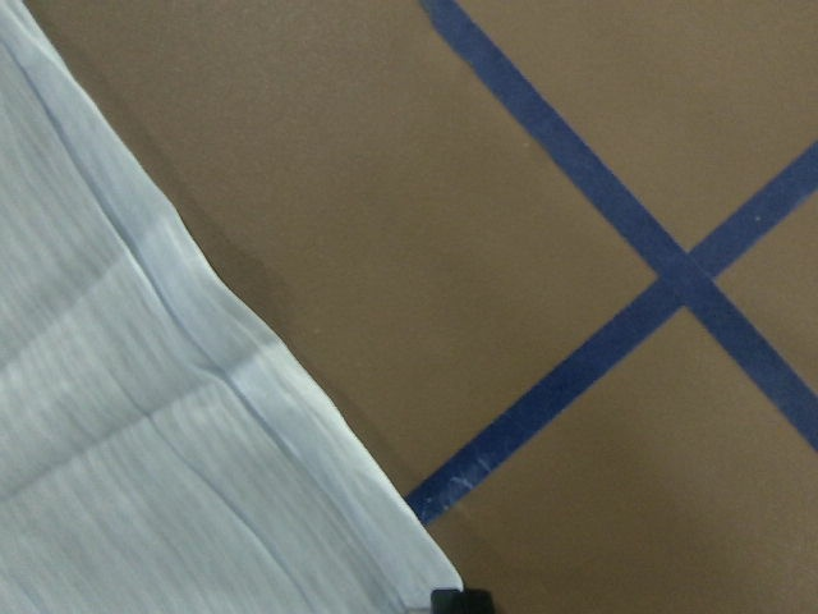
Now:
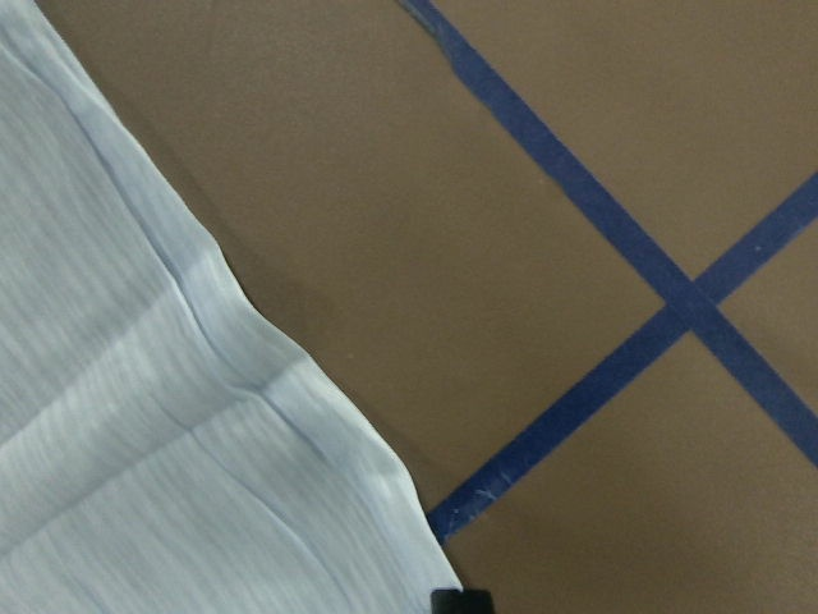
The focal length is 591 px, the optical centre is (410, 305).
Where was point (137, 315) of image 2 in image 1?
[87, 285]
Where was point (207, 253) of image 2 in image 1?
[164, 219]
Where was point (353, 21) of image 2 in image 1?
out of view
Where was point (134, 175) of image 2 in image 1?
[85, 133]
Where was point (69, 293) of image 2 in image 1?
[12, 261]
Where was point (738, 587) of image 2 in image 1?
[734, 585]
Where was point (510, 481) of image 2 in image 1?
[488, 468]
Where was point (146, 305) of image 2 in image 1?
[97, 274]
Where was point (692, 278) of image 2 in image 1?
[686, 250]
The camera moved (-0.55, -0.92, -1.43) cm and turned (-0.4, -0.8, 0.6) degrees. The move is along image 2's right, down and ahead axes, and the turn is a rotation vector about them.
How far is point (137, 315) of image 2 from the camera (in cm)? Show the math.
Same point in image 1: (87, 285)
Lens distortion: small
Corrected for the turn = (87, 285) rotated by (0.4, 0.8, -0.6) degrees = (97, 284)
Shift in x = 97 - 137 = -40 px
Pixels from centre = 97 - 410 = -313 px
Depth = (focal length * move right - pixels from centre * move ahead) / shift = (591 * (-0.55) - (-313) * (-1.43)) / (-40) = (-325.05 - 447.59) / (-40) = -772.64 / (-40) = 19.3 cm
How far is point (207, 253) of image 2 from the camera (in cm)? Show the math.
Same point in image 1: (164, 219)
Lens distortion: small
Corrected for the turn = (164, 219) rotated by (0.4, 0.8, -0.6) degrees = (172, 218)
Shift in x = 172 - 207 = -35 px
Pixels from centre = 172 - 410 = -238 px
Depth = (focal length * move right - pixels from centre * move ahead) / shift = (591 * (-0.55) - (-238) * (-1.43)) / (-35) = (-325.05 - 340.34) / (-35) = -665.39 / (-35) = 19.0 cm
